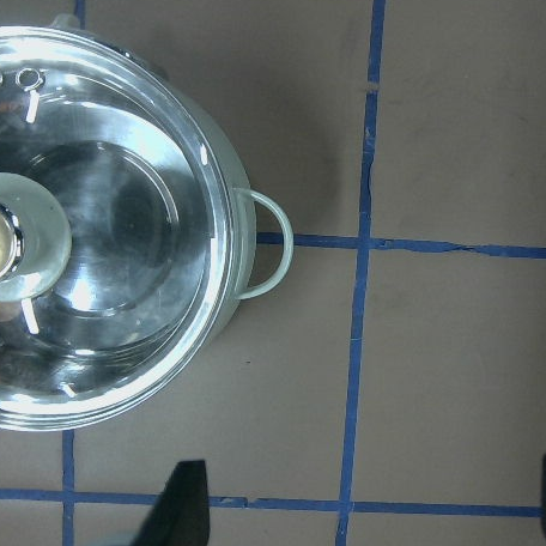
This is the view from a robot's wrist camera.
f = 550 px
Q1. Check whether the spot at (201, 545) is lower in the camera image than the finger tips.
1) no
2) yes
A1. 2) yes

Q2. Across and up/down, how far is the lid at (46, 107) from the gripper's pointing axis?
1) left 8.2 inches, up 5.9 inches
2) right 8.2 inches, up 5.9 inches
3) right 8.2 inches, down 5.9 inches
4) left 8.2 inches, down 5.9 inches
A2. 1) left 8.2 inches, up 5.9 inches

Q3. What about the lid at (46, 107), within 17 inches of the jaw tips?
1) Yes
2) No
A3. 1) Yes

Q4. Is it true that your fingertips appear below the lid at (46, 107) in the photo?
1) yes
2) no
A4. 1) yes

